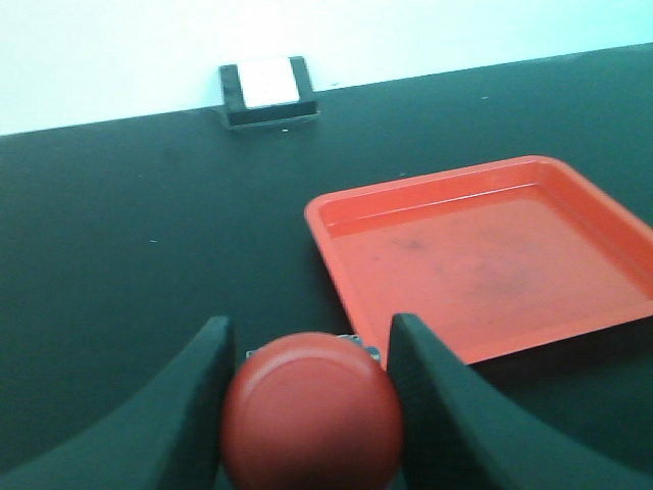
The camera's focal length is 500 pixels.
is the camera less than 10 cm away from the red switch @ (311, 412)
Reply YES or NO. YES.
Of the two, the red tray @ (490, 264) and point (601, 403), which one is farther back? The red tray @ (490, 264).
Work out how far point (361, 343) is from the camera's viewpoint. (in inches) 16.4 in.
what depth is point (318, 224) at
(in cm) 55.2 cm.
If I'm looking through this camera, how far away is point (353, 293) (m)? 0.469 m.
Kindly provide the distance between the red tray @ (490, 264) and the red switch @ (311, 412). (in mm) 484 mm.
